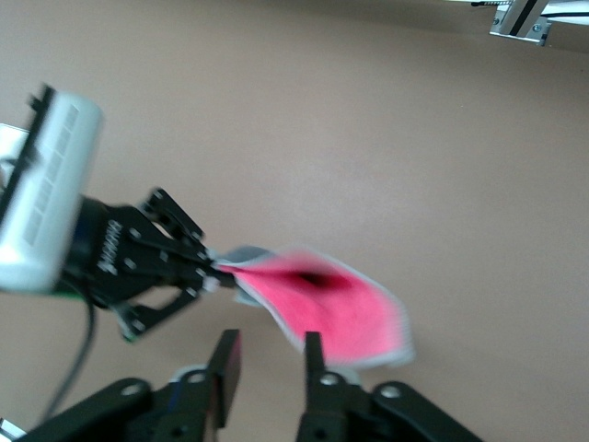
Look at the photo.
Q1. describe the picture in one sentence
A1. A robot arm with a black gripper, at left, holds a blurry pink cloth with pale edges in front of a plain beige surface, with another gripper's black fingers at the bottom.

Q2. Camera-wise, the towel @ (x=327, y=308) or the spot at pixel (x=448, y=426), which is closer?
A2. spot at pixel (x=448, y=426)

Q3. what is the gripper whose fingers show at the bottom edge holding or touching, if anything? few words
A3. nothing visible between its fingers

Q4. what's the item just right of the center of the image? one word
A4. cloth

